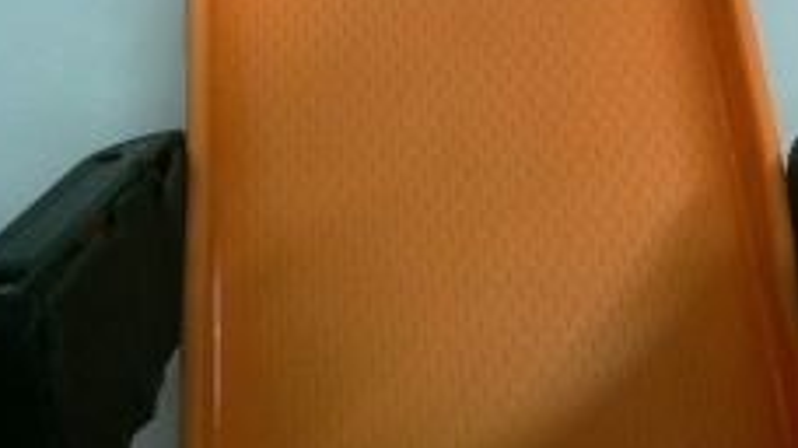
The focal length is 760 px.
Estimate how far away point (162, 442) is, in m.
0.093
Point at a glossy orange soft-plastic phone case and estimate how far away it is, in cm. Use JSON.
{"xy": [498, 390], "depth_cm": 8.6}
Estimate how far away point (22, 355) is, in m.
0.061
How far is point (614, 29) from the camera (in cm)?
9.8
